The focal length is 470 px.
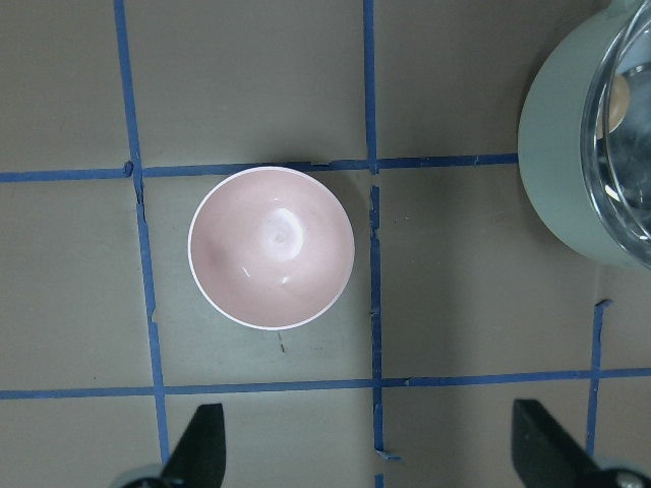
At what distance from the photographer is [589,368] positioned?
1.701 ft

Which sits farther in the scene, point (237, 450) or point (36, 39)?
point (237, 450)

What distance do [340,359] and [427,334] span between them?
0.10 m

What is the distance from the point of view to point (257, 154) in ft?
1.57

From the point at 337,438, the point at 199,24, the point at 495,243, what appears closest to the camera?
the point at 199,24

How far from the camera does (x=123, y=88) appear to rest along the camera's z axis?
1.526 feet

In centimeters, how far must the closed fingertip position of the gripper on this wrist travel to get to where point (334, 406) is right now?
38.5

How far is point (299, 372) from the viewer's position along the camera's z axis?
51.9cm

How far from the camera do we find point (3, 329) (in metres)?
0.51

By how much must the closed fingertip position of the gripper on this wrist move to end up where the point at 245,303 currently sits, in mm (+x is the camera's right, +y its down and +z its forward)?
(-93, -1, 300)

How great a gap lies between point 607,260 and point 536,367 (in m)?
0.15

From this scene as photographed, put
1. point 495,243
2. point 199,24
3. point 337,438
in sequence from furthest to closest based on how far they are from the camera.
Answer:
point 337,438 → point 495,243 → point 199,24

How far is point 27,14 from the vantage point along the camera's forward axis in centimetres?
45.2

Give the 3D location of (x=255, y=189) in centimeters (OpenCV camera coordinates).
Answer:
(-7.1, -5.5, 46.1)

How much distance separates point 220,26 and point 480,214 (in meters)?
0.32

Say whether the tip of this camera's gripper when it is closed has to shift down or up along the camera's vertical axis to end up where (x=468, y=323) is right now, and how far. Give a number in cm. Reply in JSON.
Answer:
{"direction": "down", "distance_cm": 2.7}

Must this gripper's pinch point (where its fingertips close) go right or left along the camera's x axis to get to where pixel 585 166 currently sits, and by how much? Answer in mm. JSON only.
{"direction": "right", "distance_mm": 182}

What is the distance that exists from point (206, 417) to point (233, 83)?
0.40m

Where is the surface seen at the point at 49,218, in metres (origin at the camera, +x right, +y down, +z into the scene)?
(-0.288, -0.029, 0.487)

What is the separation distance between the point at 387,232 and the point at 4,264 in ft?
1.32

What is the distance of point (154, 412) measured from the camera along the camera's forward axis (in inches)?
20.71

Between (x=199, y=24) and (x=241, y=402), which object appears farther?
(x=241, y=402)

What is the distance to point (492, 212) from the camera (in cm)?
48.8

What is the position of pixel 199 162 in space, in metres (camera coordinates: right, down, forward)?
(-0.130, -0.085, 0.479)

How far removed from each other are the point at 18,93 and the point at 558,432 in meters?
0.54

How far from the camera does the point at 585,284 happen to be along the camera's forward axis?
50.2cm

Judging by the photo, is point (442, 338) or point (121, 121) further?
point (442, 338)
